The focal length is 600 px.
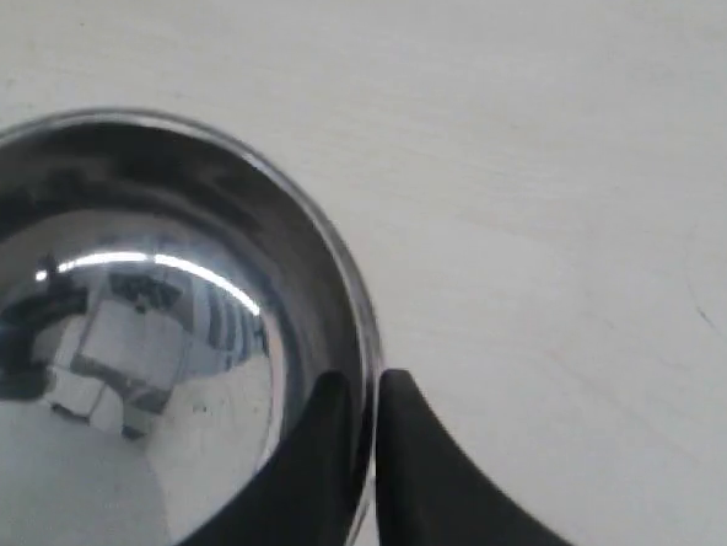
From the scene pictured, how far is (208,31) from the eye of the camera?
0.262m

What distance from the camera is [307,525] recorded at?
0.069 m

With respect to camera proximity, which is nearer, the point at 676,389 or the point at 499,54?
the point at 676,389

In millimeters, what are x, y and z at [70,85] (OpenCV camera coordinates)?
(-127, -81, 263)

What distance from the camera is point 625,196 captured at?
220mm

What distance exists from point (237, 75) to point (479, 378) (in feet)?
0.518

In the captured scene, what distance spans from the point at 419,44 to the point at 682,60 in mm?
102

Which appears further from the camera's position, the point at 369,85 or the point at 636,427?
the point at 369,85

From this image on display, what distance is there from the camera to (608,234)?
0.217 m

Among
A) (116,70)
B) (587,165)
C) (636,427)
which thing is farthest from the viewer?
(116,70)

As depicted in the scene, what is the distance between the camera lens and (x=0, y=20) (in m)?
0.278

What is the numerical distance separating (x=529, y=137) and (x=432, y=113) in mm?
39

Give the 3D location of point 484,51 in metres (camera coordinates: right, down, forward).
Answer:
(0.049, -0.090, 0.244)

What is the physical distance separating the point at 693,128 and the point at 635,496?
0.435 ft

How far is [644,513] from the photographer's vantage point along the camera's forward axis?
0.192 metres

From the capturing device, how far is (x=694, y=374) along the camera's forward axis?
7.93 inches

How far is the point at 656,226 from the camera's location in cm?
21.6

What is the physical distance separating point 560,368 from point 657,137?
95 mm

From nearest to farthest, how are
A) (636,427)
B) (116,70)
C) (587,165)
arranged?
1. (636,427)
2. (587,165)
3. (116,70)

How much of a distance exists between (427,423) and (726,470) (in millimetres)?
147

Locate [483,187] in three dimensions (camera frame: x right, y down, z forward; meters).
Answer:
(0.045, -0.032, 0.228)

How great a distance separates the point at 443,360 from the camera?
213 mm

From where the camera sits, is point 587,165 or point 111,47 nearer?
point 587,165
